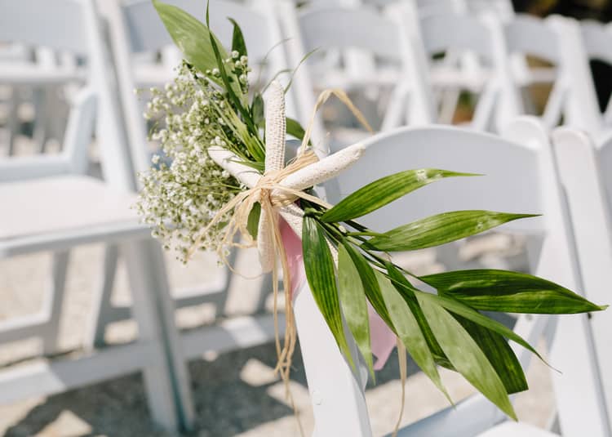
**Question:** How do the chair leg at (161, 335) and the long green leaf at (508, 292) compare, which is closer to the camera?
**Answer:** the long green leaf

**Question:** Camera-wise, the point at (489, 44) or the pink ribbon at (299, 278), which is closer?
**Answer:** the pink ribbon at (299, 278)

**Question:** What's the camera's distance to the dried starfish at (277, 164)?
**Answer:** 35.2 in

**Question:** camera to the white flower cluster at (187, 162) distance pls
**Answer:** 37.4 in

